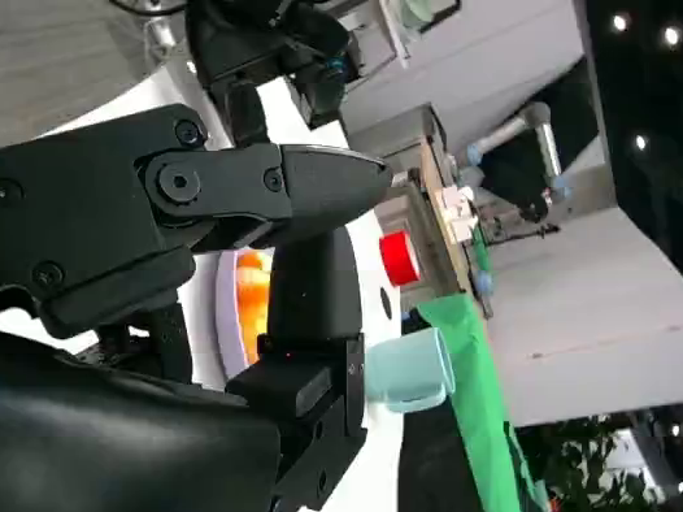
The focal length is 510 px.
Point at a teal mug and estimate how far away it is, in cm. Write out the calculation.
Position in the image: (408, 376)
Edges: (398, 339), (416, 409)
Size in pixels = sqrt((416 - 398)^2 + (409 - 339)^2) = 72 px
Real size: about 8.4 cm
Depth = focal length * real size / size in pixels = 510 * 8.4 / 72 = 59.5 cm
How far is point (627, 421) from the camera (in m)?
4.210
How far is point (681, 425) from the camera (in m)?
4.396
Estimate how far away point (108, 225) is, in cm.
7.3
